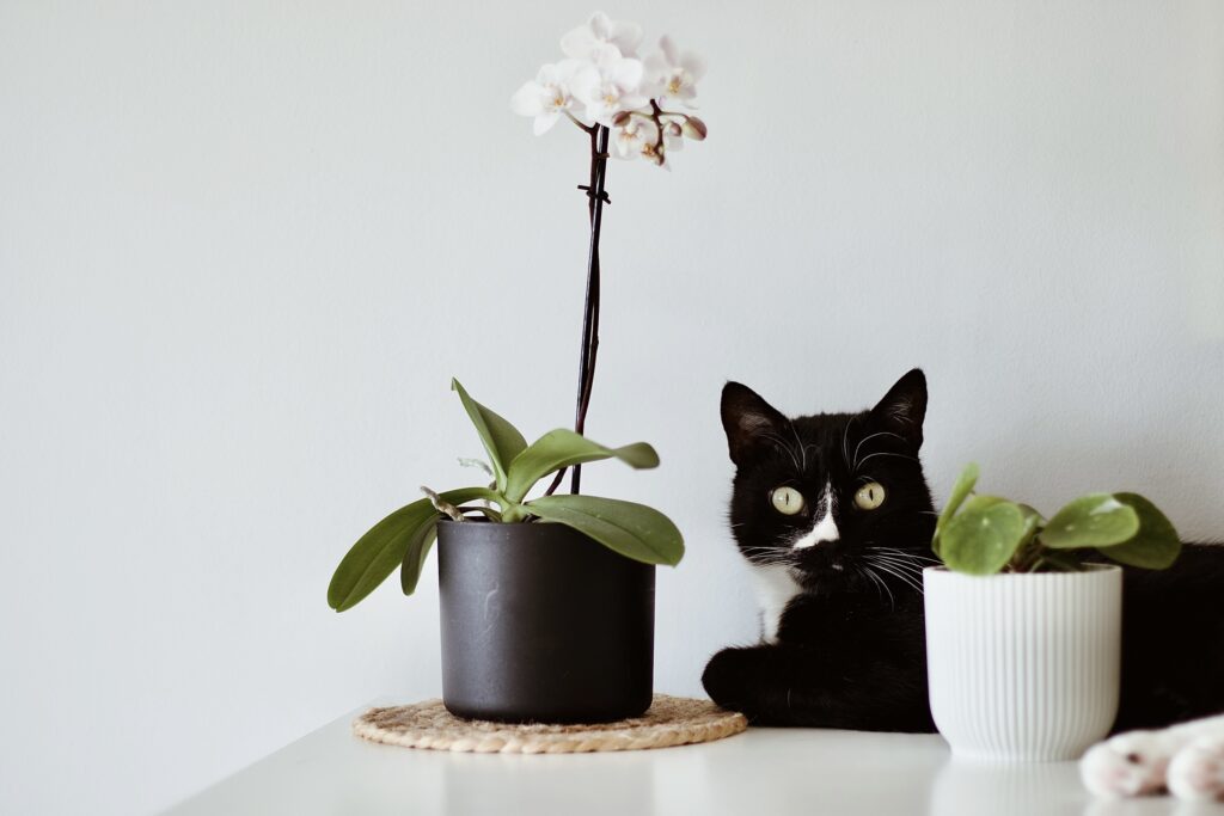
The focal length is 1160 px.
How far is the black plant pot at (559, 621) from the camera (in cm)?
97.7
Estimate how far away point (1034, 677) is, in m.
0.832
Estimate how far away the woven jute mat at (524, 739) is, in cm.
95.9
